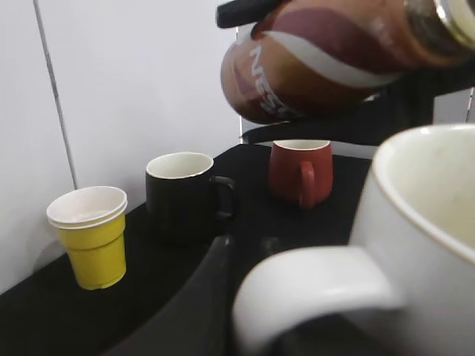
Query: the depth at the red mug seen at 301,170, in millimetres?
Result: 482 mm
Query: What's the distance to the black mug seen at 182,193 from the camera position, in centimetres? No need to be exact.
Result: 41 cm
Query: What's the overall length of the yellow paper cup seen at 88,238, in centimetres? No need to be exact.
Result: 10 cm
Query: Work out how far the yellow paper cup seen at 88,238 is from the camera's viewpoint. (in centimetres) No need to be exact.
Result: 34 cm
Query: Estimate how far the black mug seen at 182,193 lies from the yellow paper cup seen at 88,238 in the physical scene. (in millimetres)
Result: 111 mm
